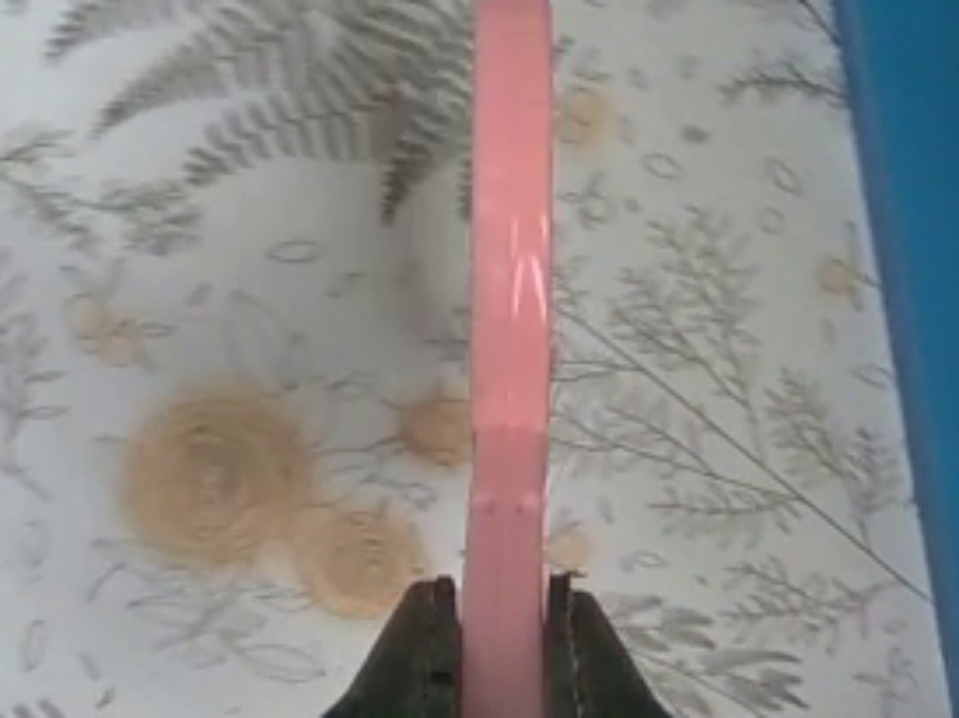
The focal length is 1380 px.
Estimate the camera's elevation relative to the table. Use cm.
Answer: 32.3 cm
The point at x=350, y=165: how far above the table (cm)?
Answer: 0.0 cm
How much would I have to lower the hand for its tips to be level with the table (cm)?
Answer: 18.3 cm
